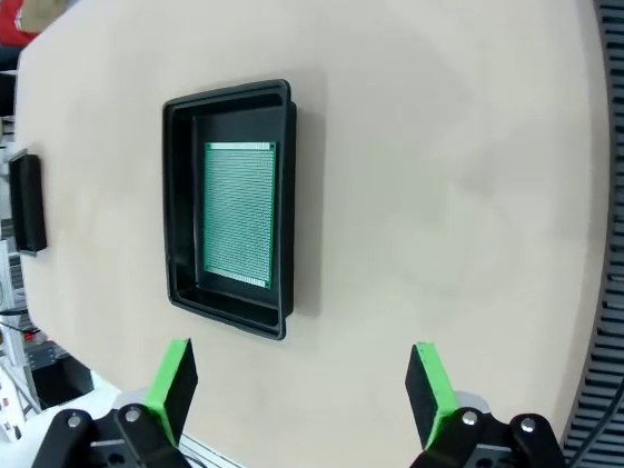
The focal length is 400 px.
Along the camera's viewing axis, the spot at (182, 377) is 5in out.
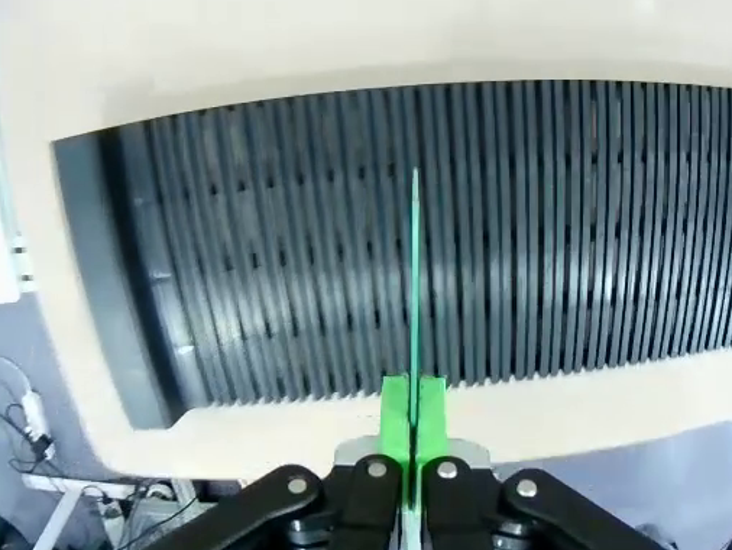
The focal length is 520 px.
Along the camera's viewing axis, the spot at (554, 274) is 11in out.
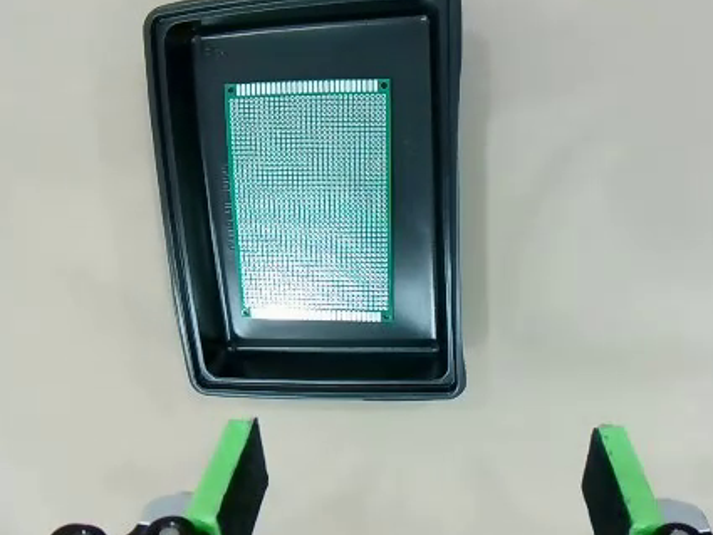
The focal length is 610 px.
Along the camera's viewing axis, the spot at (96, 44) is 11in out.
